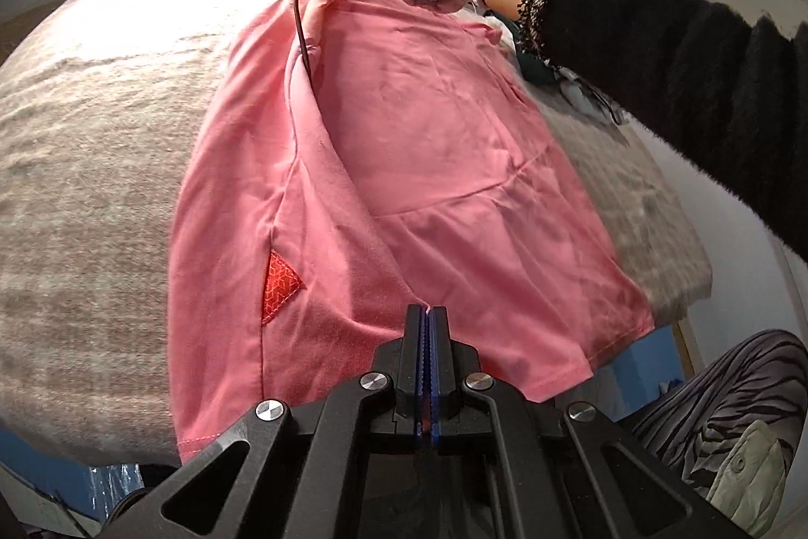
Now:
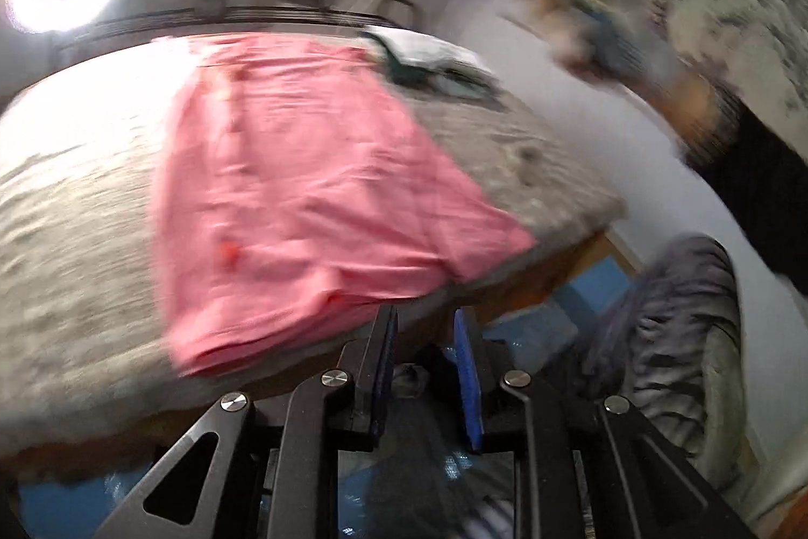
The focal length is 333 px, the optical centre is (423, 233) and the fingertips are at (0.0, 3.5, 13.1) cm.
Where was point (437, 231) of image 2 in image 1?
[571, 300]
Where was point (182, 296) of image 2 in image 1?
[203, 339]
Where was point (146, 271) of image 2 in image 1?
[160, 275]
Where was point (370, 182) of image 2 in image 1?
[505, 212]
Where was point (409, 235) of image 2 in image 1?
[548, 302]
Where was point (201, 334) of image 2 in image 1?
[222, 411]
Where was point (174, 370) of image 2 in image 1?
[180, 449]
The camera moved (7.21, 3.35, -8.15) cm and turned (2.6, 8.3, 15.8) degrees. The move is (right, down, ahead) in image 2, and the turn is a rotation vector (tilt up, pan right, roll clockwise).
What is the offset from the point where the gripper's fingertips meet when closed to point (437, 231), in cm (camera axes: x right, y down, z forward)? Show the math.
Match in image 1: (571, 300)
Lens distortion: too large to triangulate
Depth ≈ 31.1 cm
Right of the camera = (x − centre x) × depth ÷ focal length = (437 − 423) × 31.1 ÷ 333 = 1.3 cm
Down from the camera = (y − centre y) × depth ÷ focal length = (231 − 233) × 31.1 ÷ 333 = -0.2 cm
From the fingertips = (right, down, depth) − fingertips = (1.3, -0.2, 31.1) − (0.0, 3.5, 13.1) = (1.3, -3.7, 18.0) cm
Between the fingers? no
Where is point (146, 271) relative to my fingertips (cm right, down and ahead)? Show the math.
Match in image 1: (160, 275)
Lens distortion: too large to triangulate
Depth ≈ 18.1 cm
Right of the camera ≈ -20.4 cm
Down from the camera ≈ 2.8 cm
From the fingertips = (right, down, depth) − fingertips = (-20.4, 2.8, 18.1) − (0.0, 3.5, 13.1) = (-20.4, -0.7, 5.0) cm
Between the fingers? no
